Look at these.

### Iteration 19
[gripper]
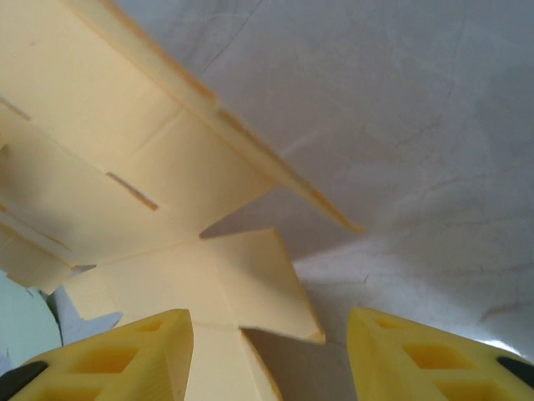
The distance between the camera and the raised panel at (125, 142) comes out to 10 cm.

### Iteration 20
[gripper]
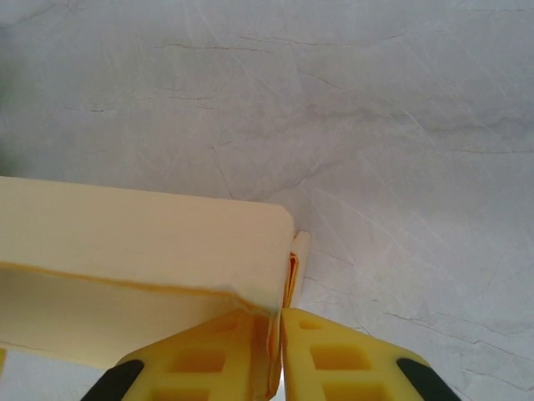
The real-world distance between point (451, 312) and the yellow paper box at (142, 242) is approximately 17 cm.

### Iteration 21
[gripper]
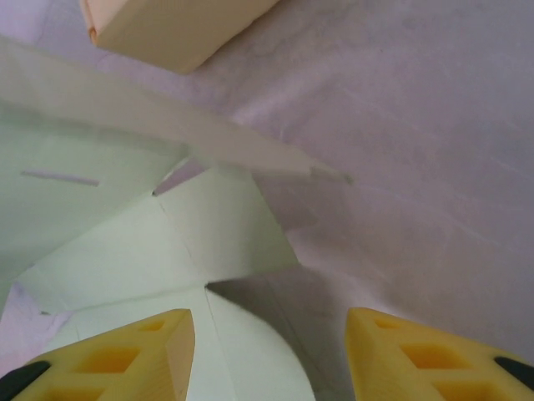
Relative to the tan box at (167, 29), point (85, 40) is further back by 7 cm.
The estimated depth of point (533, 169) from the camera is 8 cm.
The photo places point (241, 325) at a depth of 13 cm.

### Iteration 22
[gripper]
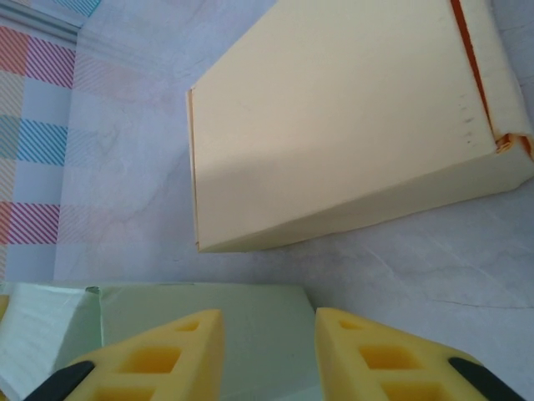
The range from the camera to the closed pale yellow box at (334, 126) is 12 cm.
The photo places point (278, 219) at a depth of 14 cm.
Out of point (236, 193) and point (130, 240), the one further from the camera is point (130, 240).

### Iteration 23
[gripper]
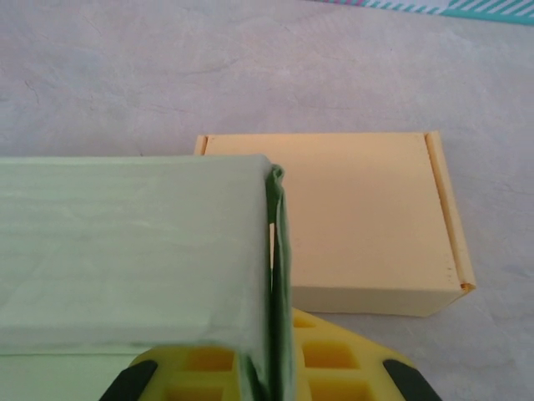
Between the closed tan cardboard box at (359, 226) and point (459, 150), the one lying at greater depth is point (459, 150).
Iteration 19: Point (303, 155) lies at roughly 12 cm from the camera.
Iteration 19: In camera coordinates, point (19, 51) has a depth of 8 cm.
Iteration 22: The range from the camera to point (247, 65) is 16 cm.
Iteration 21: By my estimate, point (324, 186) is 11 cm from the camera.
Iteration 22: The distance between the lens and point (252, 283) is 21 cm.
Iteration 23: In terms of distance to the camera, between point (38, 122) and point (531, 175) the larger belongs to point (38, 122).
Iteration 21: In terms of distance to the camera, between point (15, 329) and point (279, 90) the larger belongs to point (15, 329).
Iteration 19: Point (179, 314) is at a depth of 9 cm.
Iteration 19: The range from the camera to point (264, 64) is 12 cm.
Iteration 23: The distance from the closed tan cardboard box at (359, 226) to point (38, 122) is 31 cm.
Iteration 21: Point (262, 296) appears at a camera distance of 13 cm.
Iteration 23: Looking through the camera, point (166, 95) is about 31 cm away.
